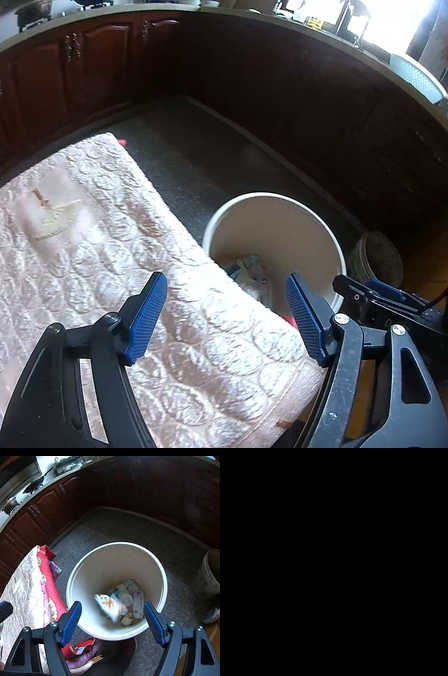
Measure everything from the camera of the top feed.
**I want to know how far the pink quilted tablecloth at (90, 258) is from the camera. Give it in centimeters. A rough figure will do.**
18 cm.

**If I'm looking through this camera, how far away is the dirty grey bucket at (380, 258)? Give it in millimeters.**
About 813 mm from the camera.

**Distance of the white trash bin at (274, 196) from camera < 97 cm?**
Yes

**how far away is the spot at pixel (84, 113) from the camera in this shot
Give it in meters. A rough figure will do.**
0.93 m or so.

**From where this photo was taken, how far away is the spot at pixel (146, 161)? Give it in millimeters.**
Approximately 1036 mm.

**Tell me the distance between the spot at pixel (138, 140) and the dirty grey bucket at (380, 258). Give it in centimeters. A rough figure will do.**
The distance is about 144 cm.

